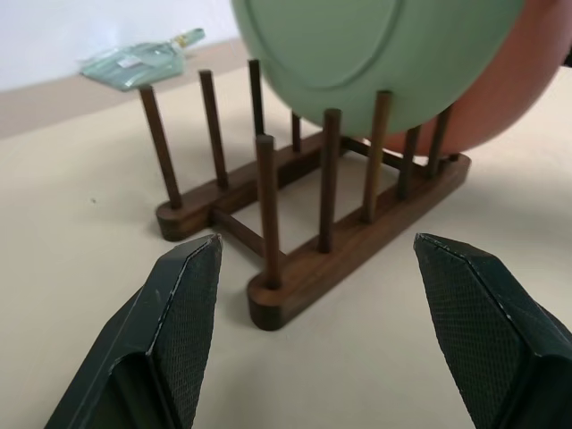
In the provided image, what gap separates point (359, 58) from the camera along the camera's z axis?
0.603 ft

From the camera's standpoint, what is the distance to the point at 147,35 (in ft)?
1.982

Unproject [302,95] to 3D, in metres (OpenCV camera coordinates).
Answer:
(0.011, -0.080, 0.229)

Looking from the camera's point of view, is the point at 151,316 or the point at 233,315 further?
the point at 233,315

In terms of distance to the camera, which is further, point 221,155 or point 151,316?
point 221,155

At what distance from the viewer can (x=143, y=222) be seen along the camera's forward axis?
24.3 centimetres

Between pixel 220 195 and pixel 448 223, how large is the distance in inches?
6.08

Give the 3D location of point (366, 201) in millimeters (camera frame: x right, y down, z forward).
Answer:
(46, -9, 202)

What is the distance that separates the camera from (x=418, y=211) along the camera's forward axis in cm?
23.6

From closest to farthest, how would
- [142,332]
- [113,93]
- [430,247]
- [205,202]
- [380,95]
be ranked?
1. [142,332]
2. [430,247]
3. [380,95]
4. [205,202]
5. [113,93]

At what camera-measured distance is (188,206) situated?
0.755ft

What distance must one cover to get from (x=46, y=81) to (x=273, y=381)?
1.922 feet

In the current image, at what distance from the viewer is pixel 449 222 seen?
23.7 centimetres

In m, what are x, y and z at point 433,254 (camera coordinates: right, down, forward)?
(0.039, 0.010, 0.094)

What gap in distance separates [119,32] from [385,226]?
581 mm

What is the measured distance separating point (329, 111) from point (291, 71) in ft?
0.298

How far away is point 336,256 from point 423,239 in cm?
9.0

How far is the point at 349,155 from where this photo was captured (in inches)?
12.26

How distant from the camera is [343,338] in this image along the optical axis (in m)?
0.167

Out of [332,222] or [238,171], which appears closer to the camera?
[332,222]

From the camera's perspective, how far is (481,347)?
7.0 cm

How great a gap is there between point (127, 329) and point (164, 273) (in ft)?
0.047

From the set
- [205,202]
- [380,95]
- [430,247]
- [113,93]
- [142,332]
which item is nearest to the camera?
[142,332]
